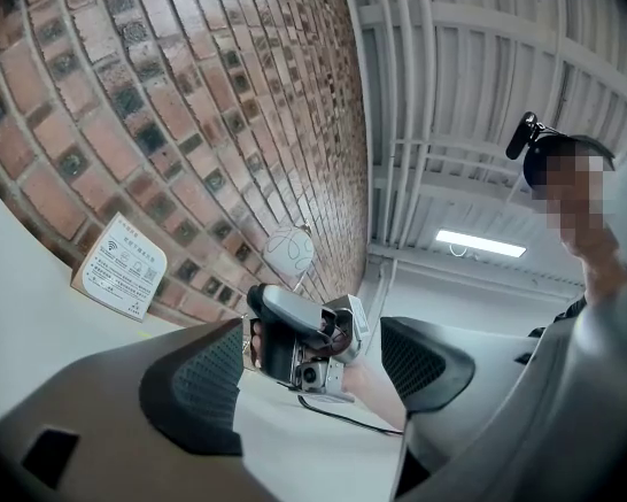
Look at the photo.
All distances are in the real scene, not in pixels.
The vector from pixel [169, 140] to pixel [404, 106] has a length of 165.3 centimetres.
The camera sees pixel [391, 279] at a depth of 287.4 centimetres.
Weighing pixel [217, 125] against pixel [206, 326] for camera distance, the nearer is pixel [206, 326].
Of pixel [411, 201] and pixel [412, 169], the more remote from the camera is pixel [411, 201].
